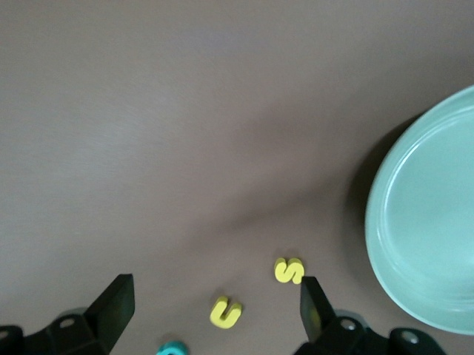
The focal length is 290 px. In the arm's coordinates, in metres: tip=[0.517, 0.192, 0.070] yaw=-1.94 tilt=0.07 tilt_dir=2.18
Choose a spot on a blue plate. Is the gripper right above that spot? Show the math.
Blue plate: at (420, 206)
Where the gripper would land: (228, 233)
Gap right in the picture ≈ 0.154 m
Gap up in the picture ≈ 0.023 m
Picture right, in the arm's axes = (cos(yaw), sin(yaw)) = (cos(-1.94), sin(-1.94)) = (-0.361, -0.933)
Picture up, in the arm's axes = (-sin(yaw), cos(yaw)) = (0.933, -0.361)
Move = gap right · picture right + gap up · picture up = 0.154 · (-0.361, -0.933) + 0.023 · (0.933, -0.361) = (-0.034, -0.152) m
Goal = tip + move = (0.517, 0.192) + (-0.034, -0.152) = (0.483, 0.040) m
Length of the move = √((-0.034)² + (-0.152)²) = 0.156 m
Lined up (within 0.02 m)? 0.156 ≥ 0.02, so no
